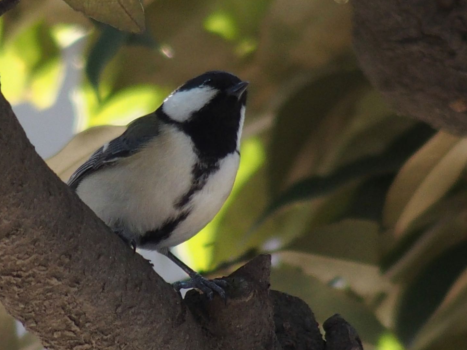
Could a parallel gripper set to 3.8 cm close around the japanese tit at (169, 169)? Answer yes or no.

No

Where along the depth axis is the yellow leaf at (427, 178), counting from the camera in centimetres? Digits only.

58.5

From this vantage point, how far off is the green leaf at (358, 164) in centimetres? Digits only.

60.3

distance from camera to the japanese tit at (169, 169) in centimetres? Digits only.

54.0

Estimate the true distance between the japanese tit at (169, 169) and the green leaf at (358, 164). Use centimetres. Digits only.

11.0

